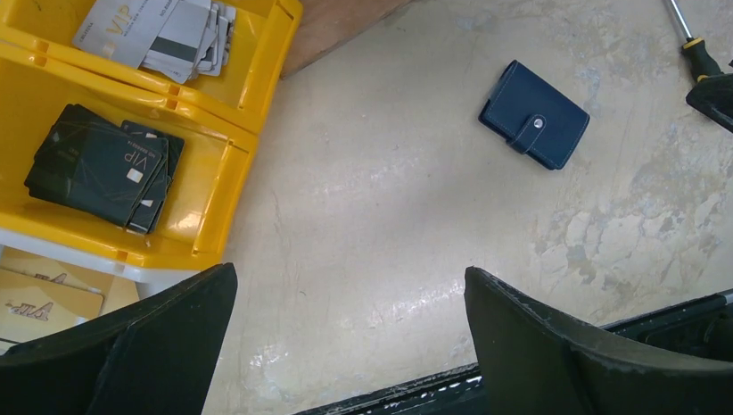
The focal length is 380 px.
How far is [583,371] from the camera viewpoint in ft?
0.222

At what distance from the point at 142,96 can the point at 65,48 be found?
0.182ft

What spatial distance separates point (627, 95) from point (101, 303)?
0.580 meters

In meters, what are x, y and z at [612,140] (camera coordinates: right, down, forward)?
(0.283, -0.077, 0.436)

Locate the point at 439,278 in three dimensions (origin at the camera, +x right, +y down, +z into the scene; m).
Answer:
(0.076, 0.073, 0.398)

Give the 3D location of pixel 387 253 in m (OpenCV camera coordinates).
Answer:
(0.021, 0.046, 0.389)

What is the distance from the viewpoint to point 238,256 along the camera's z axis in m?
0.363

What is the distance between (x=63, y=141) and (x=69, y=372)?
1.080 ft

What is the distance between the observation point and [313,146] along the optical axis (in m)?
0.376

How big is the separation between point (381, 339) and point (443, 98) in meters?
0.256

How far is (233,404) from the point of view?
361 mm

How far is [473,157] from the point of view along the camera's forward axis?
0.406 m

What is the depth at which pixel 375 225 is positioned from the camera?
0.387 metres

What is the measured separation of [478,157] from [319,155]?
6.60 inches

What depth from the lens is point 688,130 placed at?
0.455 metres

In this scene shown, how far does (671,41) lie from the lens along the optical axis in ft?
1.484

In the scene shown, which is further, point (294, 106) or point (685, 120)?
point (685, 120)

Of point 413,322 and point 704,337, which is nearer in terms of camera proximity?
point 413,322

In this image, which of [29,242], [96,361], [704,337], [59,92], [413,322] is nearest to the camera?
[96,361]

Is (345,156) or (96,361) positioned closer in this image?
(96,361)

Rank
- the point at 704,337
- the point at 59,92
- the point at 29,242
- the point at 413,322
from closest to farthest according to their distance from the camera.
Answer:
1. the point at 29,242
2. the point at 59,92
3. the point at 413,322
4. the point at 704,337

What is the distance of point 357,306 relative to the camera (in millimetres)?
383

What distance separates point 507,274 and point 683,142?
10.89 inches
